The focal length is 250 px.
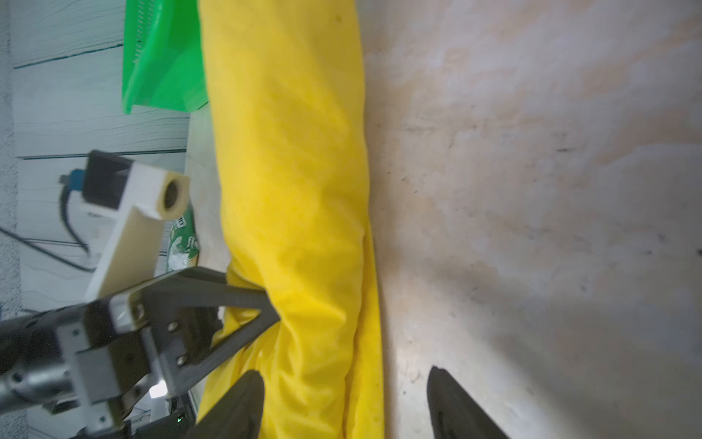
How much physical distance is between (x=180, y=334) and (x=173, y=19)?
21.7 cm

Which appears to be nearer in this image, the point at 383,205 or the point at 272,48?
the point at 272,48

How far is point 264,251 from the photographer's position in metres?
0.124

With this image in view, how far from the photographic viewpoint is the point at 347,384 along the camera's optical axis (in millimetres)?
143

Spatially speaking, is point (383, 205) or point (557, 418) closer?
point (557, 418)

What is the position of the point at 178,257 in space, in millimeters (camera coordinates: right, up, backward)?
(-279, -44, -407)

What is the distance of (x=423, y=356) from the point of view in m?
0.129

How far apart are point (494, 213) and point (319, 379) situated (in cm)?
11.5

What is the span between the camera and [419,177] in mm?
134

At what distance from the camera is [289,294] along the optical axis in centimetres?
12.7

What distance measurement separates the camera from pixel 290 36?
10.1 centimetres

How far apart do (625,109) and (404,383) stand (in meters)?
0.142

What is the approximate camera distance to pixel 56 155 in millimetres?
443

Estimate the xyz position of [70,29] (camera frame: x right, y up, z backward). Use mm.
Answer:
(-463, 312, -412)

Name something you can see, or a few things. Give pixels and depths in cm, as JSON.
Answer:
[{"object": "shorts", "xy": [296, 189], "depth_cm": 11.6}]

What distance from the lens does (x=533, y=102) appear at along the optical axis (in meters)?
0.099

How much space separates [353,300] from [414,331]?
3.6cm

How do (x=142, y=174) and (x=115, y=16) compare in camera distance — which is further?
(x=115, y=16)
